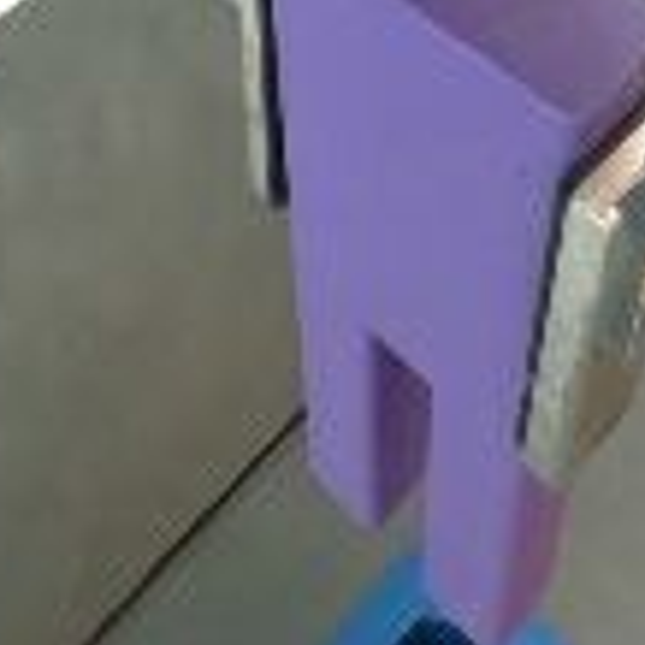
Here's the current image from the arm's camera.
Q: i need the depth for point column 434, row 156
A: 5.5 in.
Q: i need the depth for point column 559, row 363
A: 5.2 in.
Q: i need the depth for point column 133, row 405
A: 18.5 in.
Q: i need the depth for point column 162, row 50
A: 19.4 in.
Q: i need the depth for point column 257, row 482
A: 19.9 in.
